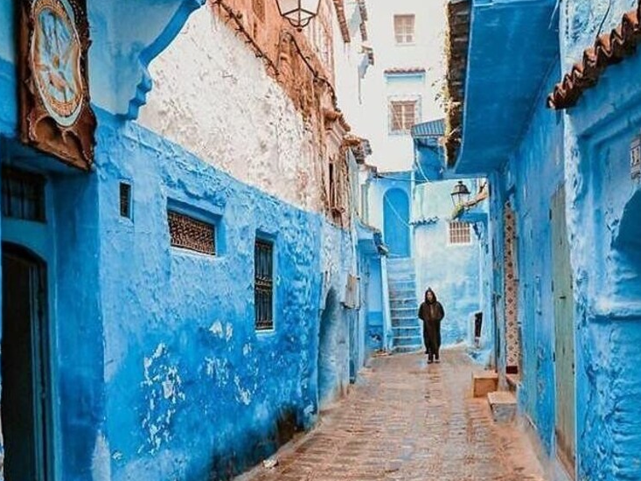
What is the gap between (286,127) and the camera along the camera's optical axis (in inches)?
427

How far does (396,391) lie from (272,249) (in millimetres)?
6510

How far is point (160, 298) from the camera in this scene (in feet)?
20.8

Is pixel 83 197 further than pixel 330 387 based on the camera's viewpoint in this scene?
No

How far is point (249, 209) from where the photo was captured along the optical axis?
8.82 meters

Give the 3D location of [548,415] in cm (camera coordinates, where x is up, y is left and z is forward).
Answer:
(-162, -211, 788)

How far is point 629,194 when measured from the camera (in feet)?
14.9

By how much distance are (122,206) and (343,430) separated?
645 cm

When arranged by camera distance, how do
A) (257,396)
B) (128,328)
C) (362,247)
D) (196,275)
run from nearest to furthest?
1. (128,328)
2. (196,275)
3. (257,396)
4. (362,247)

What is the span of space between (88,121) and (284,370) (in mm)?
5569

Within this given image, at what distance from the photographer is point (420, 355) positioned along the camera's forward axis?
24345mm

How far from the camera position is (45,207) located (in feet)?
17.0

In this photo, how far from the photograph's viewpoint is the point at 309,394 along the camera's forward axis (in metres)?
11.3

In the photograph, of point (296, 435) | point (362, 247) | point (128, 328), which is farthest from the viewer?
point (362, 247)

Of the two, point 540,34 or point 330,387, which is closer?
point 540,34

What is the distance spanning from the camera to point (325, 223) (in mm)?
13367

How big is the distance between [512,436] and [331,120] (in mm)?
6097

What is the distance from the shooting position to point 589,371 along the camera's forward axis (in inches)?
208

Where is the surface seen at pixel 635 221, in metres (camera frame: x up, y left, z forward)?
(0.10, -1.75, 4.73)

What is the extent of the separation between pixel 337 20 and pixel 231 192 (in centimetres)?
1127

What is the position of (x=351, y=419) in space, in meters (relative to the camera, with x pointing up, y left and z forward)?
(-2.60, -0.46, 12.38)

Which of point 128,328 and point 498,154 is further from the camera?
point 498,154

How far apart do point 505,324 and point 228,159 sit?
599cm
